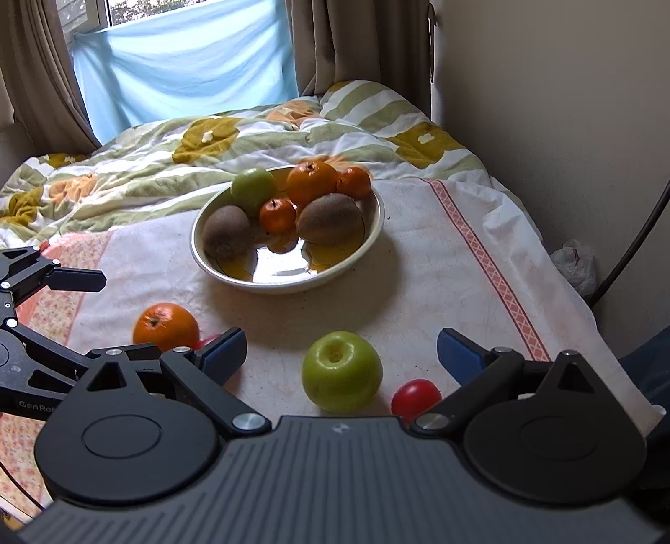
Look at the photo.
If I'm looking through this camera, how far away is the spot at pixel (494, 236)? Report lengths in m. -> Approx. 0.313 m
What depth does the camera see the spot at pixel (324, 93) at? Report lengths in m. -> Approx. 1.202 m
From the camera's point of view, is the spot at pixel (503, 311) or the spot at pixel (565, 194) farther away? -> The spot at pixel (565, 194)
